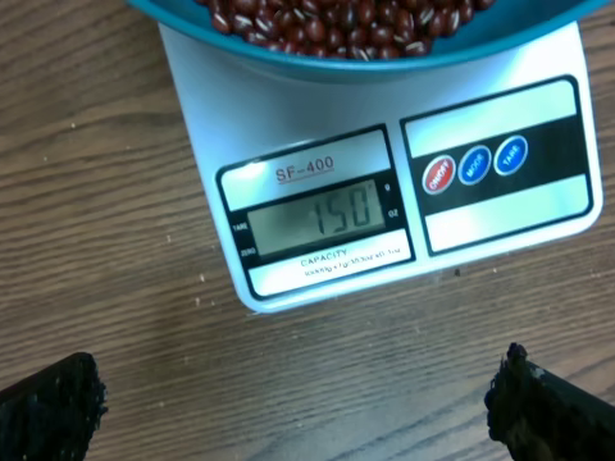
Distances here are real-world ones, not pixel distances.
Kindly provide the distance between pixel (41, 302) and pixel (460, 217). Roughly is fine. Write numbers in words.
nineteen centimetres

How much distance lies between pixel (200, 333) and pixel (459, 309), point to point? Roughly is fine. Write numbers in words.
twelve centimetres

If I'm looking through this camera, how far away is pixel (545, 266)? Roughly is fine. Write numbers in words.
eighteen centimetres

What distance is pixel (459, 309) from the camera at? Roughly is fine. Write numbers in words.
eighteen centimetres

